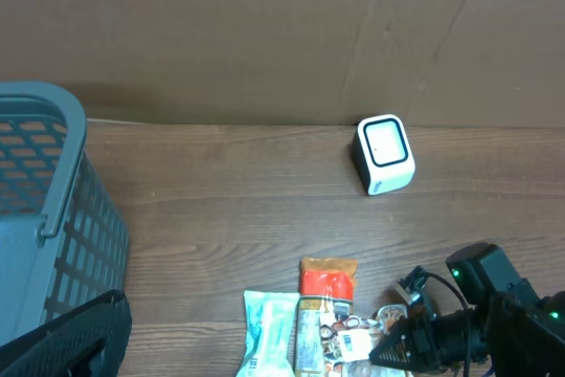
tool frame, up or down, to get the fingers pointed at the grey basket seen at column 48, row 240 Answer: down
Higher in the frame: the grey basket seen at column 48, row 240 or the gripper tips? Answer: the grey basket seen at column 48, row 240
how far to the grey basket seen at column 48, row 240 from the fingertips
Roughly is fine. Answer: roughly 30 cm
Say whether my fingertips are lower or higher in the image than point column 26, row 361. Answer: higher
